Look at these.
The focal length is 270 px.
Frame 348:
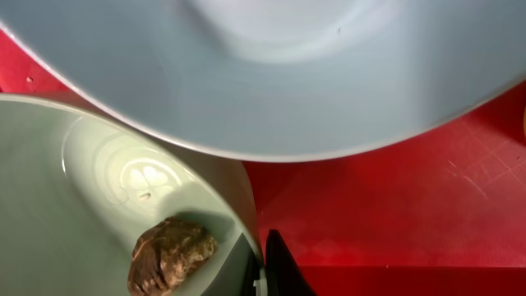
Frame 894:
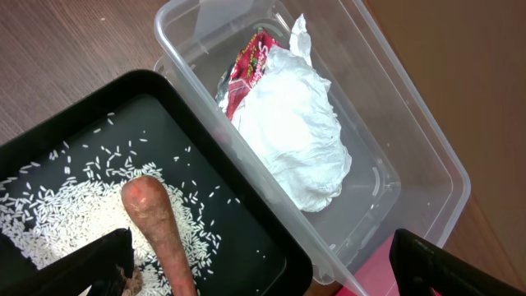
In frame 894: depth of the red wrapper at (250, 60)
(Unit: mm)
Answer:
298
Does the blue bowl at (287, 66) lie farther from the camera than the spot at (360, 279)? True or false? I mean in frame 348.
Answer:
False
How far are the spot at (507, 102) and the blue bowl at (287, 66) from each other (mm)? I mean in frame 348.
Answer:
82
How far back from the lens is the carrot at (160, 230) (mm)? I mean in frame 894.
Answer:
230
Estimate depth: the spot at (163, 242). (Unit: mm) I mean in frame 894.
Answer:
233
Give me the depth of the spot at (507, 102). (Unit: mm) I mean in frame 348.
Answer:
96
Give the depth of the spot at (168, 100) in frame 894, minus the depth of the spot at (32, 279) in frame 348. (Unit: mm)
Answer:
146
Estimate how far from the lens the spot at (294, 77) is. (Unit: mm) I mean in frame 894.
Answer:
256
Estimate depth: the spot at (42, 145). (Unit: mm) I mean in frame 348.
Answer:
111
